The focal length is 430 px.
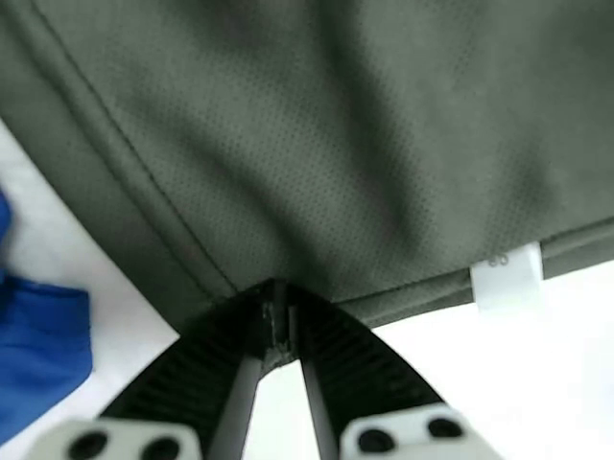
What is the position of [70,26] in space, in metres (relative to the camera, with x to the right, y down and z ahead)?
(-0.059, -0.051, 0.109)

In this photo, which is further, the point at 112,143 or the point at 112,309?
the point at 112,309

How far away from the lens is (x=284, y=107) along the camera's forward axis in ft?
0.377

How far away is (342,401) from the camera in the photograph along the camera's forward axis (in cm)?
8.6

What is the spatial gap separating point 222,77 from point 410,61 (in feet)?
0.157

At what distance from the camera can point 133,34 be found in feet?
0.360

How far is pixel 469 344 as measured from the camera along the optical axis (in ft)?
0.534

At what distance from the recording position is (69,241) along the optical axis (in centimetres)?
14.1

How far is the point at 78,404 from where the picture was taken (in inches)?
6.77

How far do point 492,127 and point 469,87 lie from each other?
0.013 meters

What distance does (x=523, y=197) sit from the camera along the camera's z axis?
12.5 centimetres

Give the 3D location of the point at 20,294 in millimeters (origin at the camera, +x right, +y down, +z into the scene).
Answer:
(-93, 21, 142)

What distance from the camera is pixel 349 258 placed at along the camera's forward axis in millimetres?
130

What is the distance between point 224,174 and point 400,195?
0.164 ft

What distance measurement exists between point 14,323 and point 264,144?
10.0cm

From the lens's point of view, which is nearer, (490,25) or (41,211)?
(490,25)
